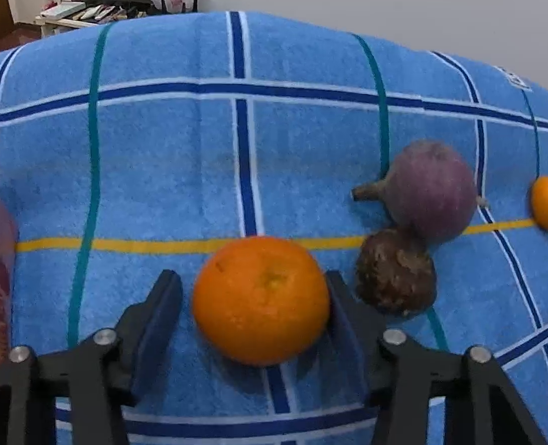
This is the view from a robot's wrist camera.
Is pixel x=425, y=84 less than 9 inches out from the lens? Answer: yes
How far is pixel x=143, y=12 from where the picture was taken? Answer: approximately 42.7 inches
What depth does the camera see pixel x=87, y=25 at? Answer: approximately 44.0 inches
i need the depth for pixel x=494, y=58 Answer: approximately 29.0 inches
